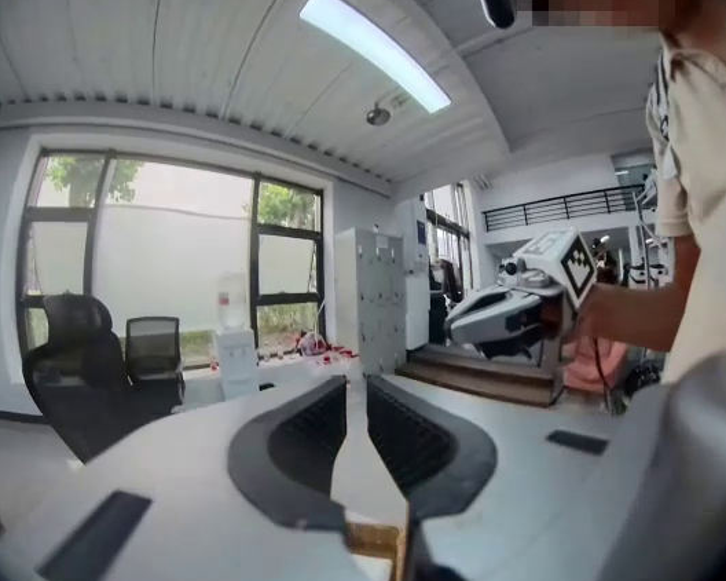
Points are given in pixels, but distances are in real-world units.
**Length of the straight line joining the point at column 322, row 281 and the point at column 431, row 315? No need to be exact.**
182 centimeters

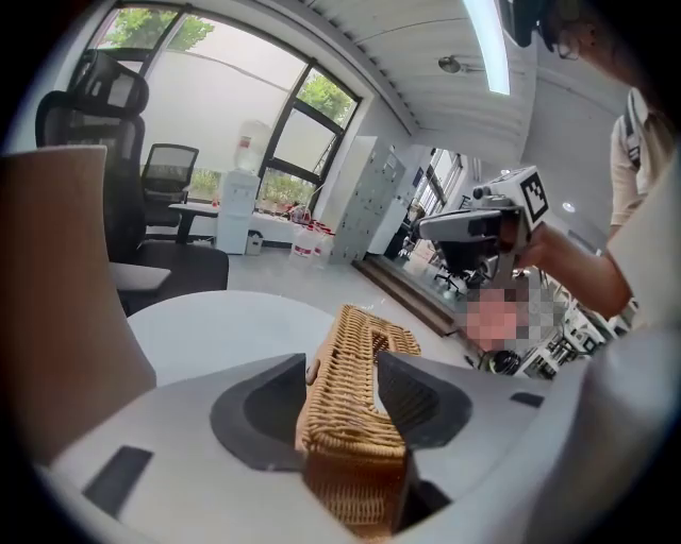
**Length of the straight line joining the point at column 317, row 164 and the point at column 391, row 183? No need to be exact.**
116 centimeters

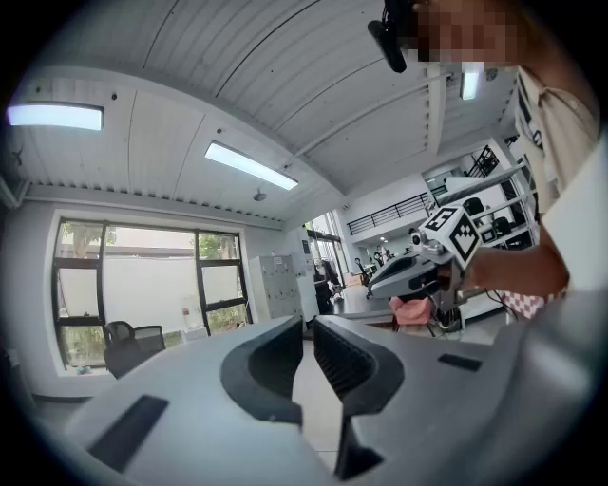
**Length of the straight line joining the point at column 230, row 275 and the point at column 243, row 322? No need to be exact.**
101 centimeters

